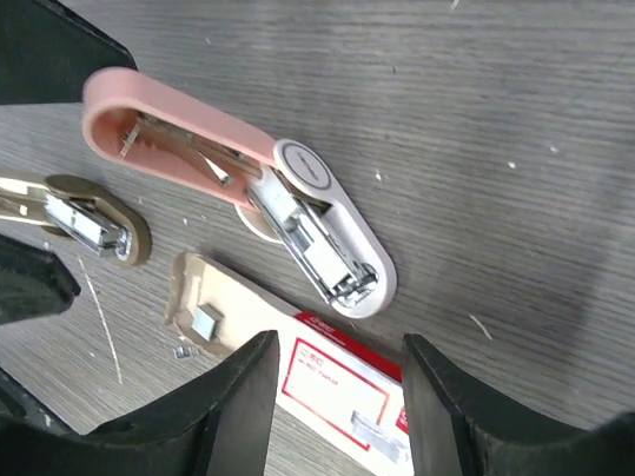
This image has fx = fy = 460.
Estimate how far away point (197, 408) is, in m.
0.085
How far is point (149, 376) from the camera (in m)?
0.256
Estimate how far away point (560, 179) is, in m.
0.130
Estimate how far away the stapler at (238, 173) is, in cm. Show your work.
Real size ≈ 10.7 cm
Edge pixels: (91, 77), (396, 277)
Apparent size = √((396 - 91)² + (277 - 77)²) = 365 px
Depth = focal length × real size / apparent size = 460 × 10.7 / 365 = 13.5 cm
